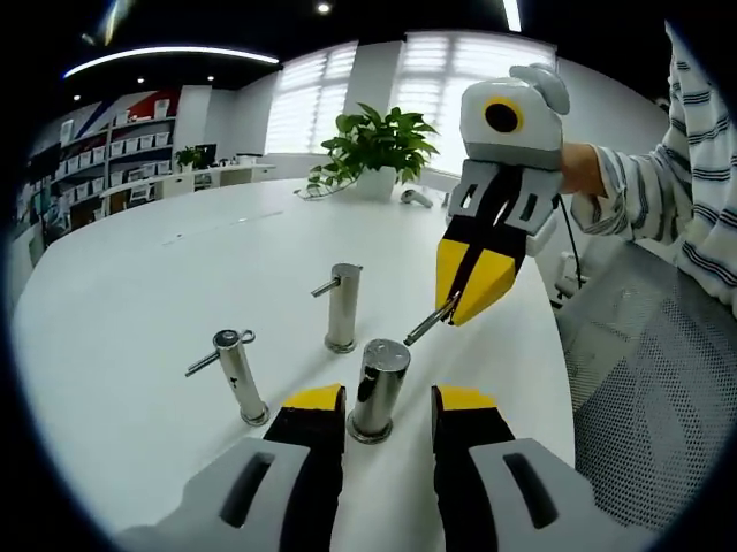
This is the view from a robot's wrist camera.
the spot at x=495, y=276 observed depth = 4.8 in.
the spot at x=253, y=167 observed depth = 100.3 in.
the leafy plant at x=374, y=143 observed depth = 28.2 in.
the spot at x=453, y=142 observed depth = 81.8 in.
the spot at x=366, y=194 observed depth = 32.6 in.
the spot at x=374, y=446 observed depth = 4.5 in.
